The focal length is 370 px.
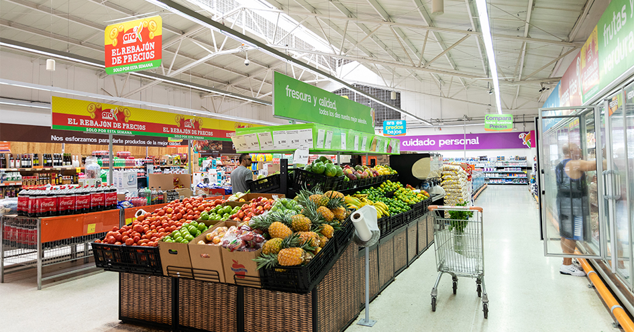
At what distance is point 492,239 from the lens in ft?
22.7

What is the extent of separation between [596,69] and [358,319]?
4145 mm

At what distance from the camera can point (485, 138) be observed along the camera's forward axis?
23.9m

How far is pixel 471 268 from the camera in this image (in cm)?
379

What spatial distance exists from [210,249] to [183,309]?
80cm

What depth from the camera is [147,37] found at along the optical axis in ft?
17.7

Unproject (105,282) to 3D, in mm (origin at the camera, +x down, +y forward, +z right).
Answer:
(1456, 4652, -2650)

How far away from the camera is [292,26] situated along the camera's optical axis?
14.1 metres

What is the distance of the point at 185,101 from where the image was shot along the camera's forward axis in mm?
19594

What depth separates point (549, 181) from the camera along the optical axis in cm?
454

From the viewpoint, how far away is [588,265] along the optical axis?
15.0 ft

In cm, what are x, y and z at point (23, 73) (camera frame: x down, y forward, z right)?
(-323, 1295, -1023)

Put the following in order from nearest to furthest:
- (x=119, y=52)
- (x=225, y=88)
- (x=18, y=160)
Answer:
(x=119, y=52), (x=18, y=160), (x=225, y=88)

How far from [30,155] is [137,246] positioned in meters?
9.24

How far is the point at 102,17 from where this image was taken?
11008 millimetres

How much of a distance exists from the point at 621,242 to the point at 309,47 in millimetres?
15600

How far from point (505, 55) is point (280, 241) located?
11.6 meters

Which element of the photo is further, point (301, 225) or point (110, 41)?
point (110, 41)

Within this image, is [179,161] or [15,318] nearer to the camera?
[15,318]

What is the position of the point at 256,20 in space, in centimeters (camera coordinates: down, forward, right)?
(-522, 1330, -217)

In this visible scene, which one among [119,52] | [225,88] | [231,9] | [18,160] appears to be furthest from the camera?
[225,88]

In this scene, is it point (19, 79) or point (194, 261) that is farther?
point (19, 79)

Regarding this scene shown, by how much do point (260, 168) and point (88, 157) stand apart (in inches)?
212
